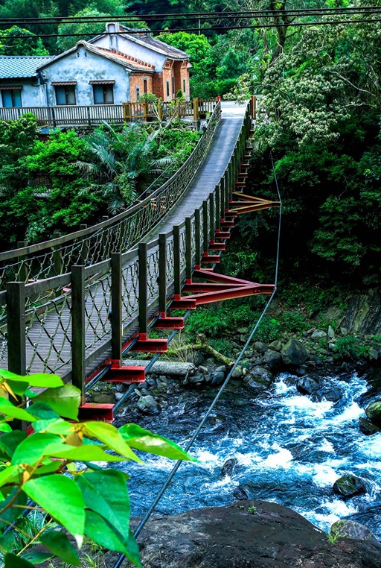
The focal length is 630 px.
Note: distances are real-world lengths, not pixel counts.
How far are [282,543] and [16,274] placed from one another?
4.18 metres

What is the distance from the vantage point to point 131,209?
894cm

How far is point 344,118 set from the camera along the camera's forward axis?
15344mm

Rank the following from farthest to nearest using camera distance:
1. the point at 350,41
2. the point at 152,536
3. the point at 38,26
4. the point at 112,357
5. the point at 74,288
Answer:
the point at 38,26 → the point at 350,41 → the point at 152,536 → the point at 112,357 → the point at 74,288

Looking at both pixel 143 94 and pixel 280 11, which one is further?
pixel 143 94

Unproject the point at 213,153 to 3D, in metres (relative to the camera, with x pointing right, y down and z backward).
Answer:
(0.58, -3.18, -15.49)

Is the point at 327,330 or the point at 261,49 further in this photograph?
the point at 261,49

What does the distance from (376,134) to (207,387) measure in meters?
8.08

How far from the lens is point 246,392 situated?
14019 mm

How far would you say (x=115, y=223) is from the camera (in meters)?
9.31

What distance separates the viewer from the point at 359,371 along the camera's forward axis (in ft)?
48.0

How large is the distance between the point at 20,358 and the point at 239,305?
13.8 metres

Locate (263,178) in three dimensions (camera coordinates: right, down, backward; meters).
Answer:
(2.10, -3.01, -18.07)

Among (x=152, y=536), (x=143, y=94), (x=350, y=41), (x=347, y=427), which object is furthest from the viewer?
(x=143, y=94)

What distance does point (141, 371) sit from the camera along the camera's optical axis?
532 centimetres

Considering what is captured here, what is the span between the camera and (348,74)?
15930 mm

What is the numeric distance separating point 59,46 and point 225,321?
24.6m

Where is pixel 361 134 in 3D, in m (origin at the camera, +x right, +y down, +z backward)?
(4.44, -3.88, -16.41)

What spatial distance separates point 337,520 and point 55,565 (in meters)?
4.33

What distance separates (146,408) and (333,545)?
692cm

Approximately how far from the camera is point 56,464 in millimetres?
910

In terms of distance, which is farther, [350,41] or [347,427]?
[350,41]

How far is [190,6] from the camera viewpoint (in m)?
37.1
